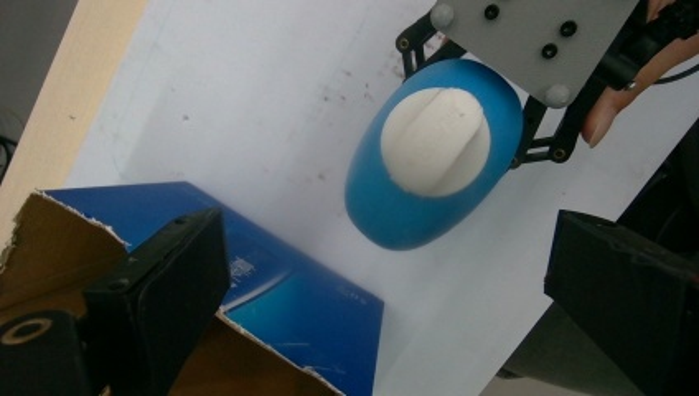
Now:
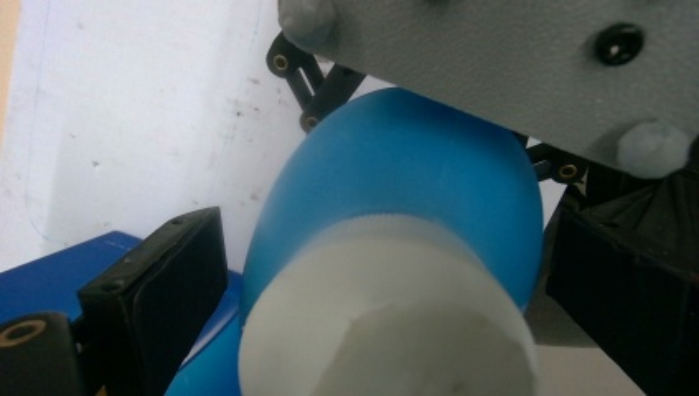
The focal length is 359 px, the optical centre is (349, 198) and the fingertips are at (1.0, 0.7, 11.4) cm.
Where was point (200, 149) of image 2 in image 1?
[283, 123]
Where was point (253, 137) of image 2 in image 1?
[333, 122]
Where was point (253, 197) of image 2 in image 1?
[320, 176]
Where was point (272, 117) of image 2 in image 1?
[355, 108]
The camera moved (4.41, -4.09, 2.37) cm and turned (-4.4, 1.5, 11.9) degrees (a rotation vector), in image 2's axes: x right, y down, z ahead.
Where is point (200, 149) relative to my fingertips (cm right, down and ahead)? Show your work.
In image 1: (283, 123)
Lens distortion: small
Without the rotation = (283, 123) rotated by (4.4, -1.5, -11.9) degrees = (255, 110)
Shift in x = 255 - 200 = 55 px
Pixels from centre = 255 - 349 = -94 px
Depth = (focal length × move right - pixels from centre × move ahead) / shift = (359 × 4.41 - (-94) × 2.37) / 55 = (1583.19 - (-222.78)) / 55 = 1805.97 / 55 = 32.8 cm
Right of the camera = (x - centre x) × depth / focal length = (200 - 349) × 32.8 / 359 = -13.6 cm
Down from the camera = (y - centre y) × depth / focal length = (149 - 198) × 32.8 / 359 = -4.5 cm
Offset = (right, down, depth) - fingertips = (-13.6, -4.5, 32.8) - (1.0, 0.7, 11.4) = (-14.6, -5.2, 21.4) cm
Between the fingers? no
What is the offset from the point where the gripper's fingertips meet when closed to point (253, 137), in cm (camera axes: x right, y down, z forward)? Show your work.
In image 1: (333, 122)
Lens distortion: small
Without the rotation = (333, 122) rotated by (4.4, -1.5, -11.9) degrees = (305, 99)
Shift in x = 305 - 253 = 52 px
Pixels from centre = 305 - 349 = -44 px
Depth = (focal length × move right - pixels from centre × move ahead) / shift = (359 × 4.41 - (-44) × 2.37) / 52 = (1583.19 - (-104.28)) / 52 = 1687.47 / 52 = 32.5 cm
Right of the camera = (x - centre x) × depth / focal length = (253 - 349) × 32.5 / 359 = -8.7 cm
Down from the camera = (y - centre y) × depth / focal length = (137 - 198) × 32.5 / 359 = -5.5 cm
Offset = (right, down, depth) - fingertips = (-8.7, -5.5, 32.5) - (1.0, 0.7, 11.4) = (-9.7, -6.2, 21.1) cm
Between the fingers? no
